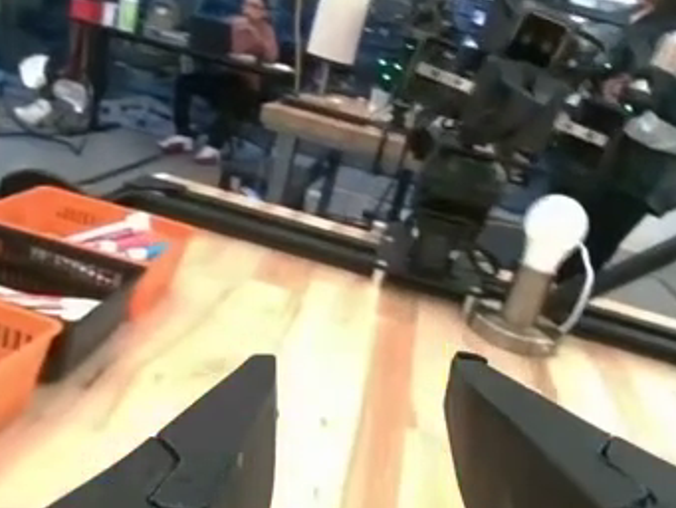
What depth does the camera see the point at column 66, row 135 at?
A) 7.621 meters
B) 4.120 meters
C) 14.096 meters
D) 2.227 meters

B

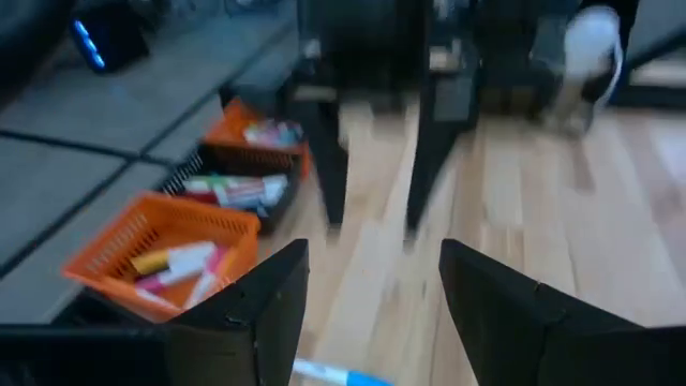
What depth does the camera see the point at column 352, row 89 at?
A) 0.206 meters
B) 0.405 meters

A

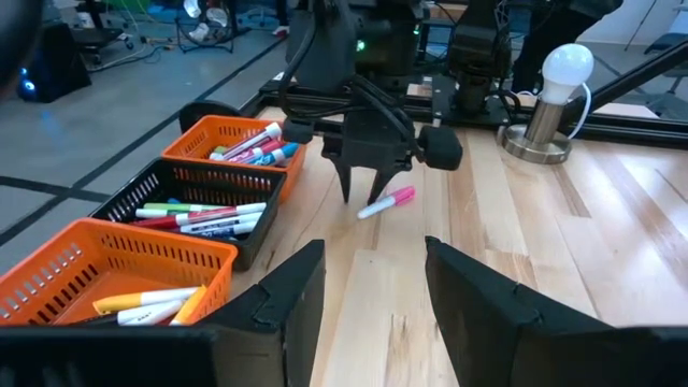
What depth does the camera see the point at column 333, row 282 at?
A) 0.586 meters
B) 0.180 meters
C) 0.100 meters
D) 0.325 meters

D

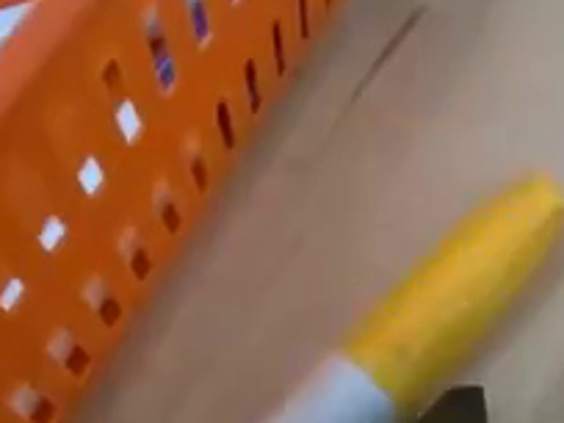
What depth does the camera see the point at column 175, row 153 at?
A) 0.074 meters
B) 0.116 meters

B

